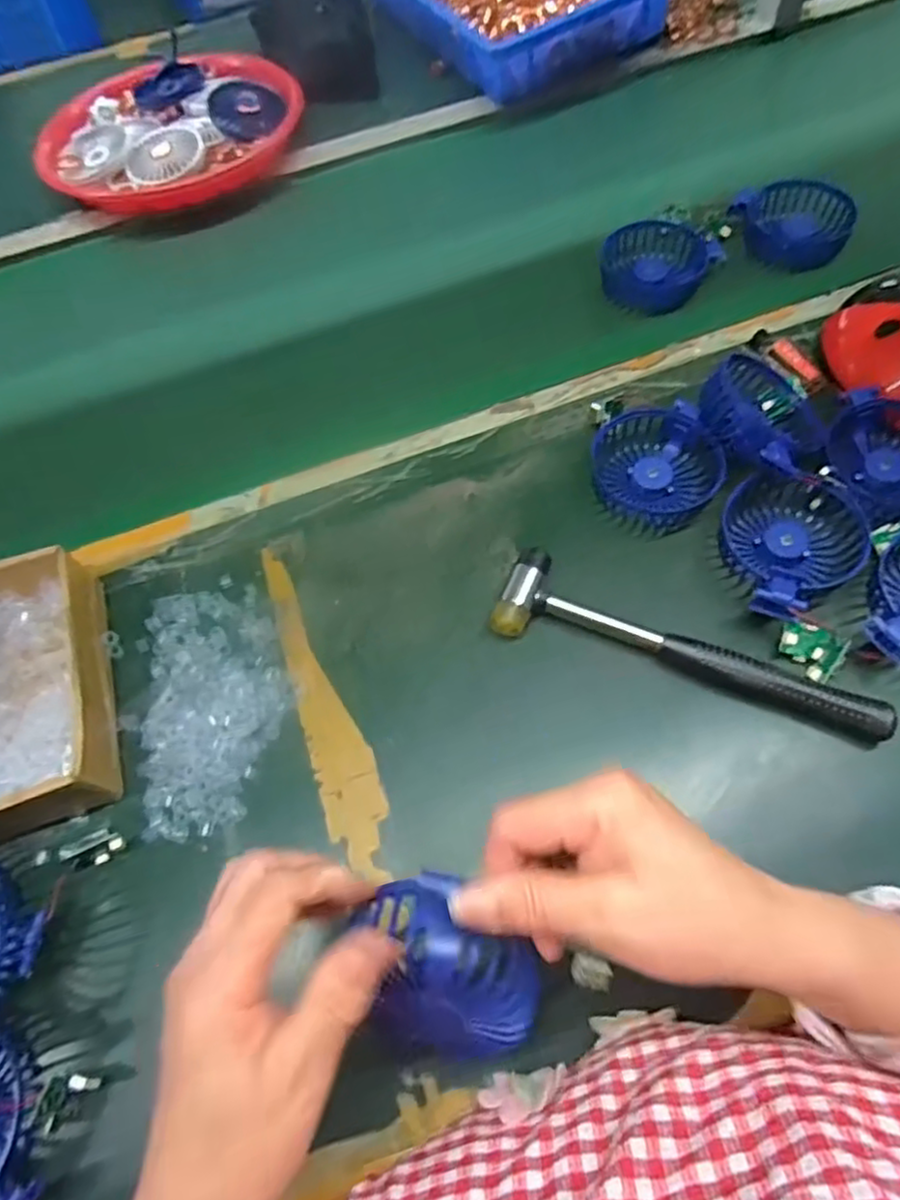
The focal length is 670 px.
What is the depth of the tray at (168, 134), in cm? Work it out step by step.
Edges: (34, 170), (306, 102)
Real span: about 30.8 cm
Span in the image = sqrt((306 - 34)^2 + (170 - 102)^2) = 280 px
Depth = focal length * real span / span in the image = 670 * 30.8 / 280 = 73.7 cm
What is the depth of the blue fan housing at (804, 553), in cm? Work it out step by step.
Edges: (732, 574), (848, 493)
Real span: about 9.6 cm
Span in the image = sqrt((848 - 732)^2 + (574 - 493)^2) = 141 px
Depth = focal length * real span / span in the image = 670 * 9.6 / 141 = 45.6 cm
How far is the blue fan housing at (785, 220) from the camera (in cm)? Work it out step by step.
Edges: (729, 212), (857, 212)
Real span: about 12.0 cm
Span in the image = 857 - 729 = 128 px
Depth = focal length * real span / span in the image = 670 * 12.0 / 128 = 62.8 cm
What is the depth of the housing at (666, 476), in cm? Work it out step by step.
Edges: (590, 468), (726, 468)
Real span: about 10.0 cm
Span in the image = 726 - 590 = 136 px
Depth = focal length * real span / span in the image = 670 * 10.0 / 136 = 49.3 cm
